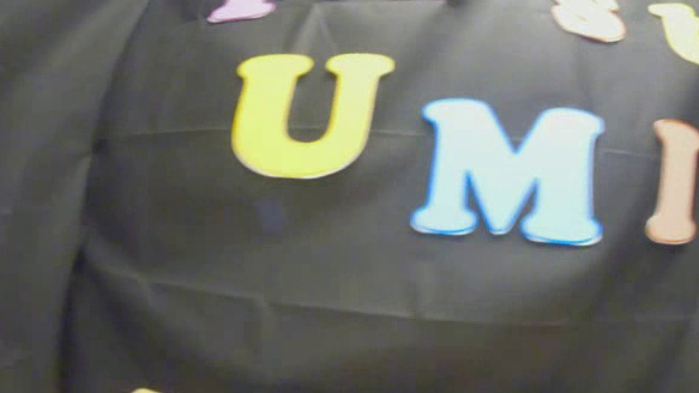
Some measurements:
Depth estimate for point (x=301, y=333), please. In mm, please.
831

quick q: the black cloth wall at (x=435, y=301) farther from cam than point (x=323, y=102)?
no

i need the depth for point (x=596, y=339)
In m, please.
0.701

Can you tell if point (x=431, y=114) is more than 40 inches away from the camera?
no

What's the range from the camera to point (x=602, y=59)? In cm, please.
77.9

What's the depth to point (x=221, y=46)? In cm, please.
98.8

